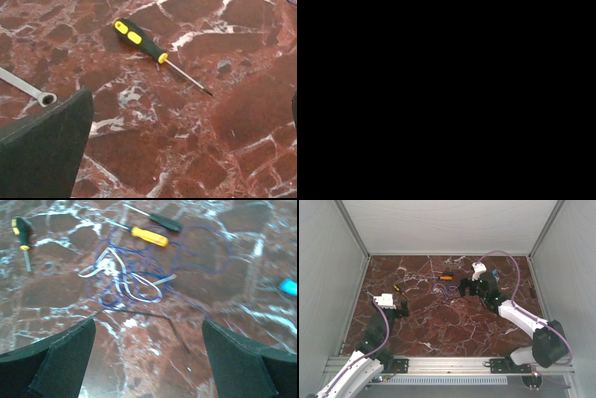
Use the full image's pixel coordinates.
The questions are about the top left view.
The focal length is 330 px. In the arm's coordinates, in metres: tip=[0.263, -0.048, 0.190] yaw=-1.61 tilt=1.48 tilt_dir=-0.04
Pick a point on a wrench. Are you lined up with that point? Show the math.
Wrench: pixel (12, 78)
Spot straight below the gripper: (195, 193)
Error right in the picture: about -0.218 m
Error up in the picture: about 0.129 m
Picture right, in the arm's axes = (cos(yaw), sin(yaw)) = (cos(-1.61), sin(-1.61)) = (-0.039, -0.999)
Picture up, in the arm's axes = (-sin(yaw), cos(yaw)) = (0.999, -0.039)
Move = error right * picture right + error up * picture up = -0.218 * (-0.039, -0.999) + 0.129 * (0.999, -0.039) = (0.137, 0.213) m
Goal = tip + move = (0.263, -0.048) + (0.137, 0.213) = (0.400, 0.165) m
Distance to move = sqrt(0.137^2 + 0.213^2) = 0.253 m
Lined up (within 0.02 m)? 0.253 >= 0.02, so no
